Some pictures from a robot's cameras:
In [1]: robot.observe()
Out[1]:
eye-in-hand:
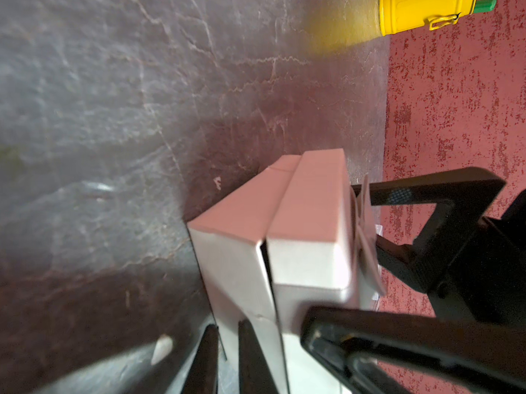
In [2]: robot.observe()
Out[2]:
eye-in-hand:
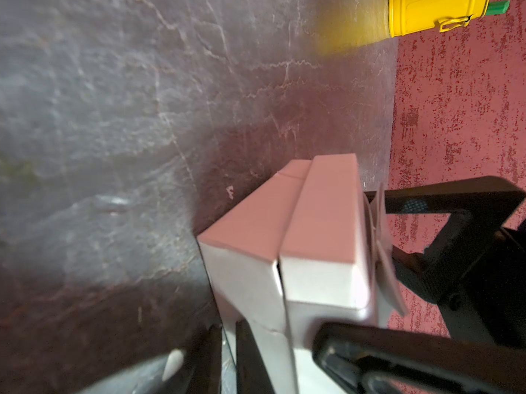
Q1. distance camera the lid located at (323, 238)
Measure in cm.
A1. 7.5

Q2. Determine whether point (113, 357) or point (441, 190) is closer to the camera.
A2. point (113, 357)

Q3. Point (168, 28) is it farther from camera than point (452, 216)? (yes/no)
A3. No.

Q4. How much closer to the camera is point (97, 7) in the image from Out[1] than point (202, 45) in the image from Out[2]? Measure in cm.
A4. 2.4

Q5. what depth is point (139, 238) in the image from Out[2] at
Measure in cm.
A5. 6.5

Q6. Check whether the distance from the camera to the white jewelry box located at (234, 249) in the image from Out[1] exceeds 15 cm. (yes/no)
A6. No.

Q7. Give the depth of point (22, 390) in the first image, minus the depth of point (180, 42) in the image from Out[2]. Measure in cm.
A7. -2.5

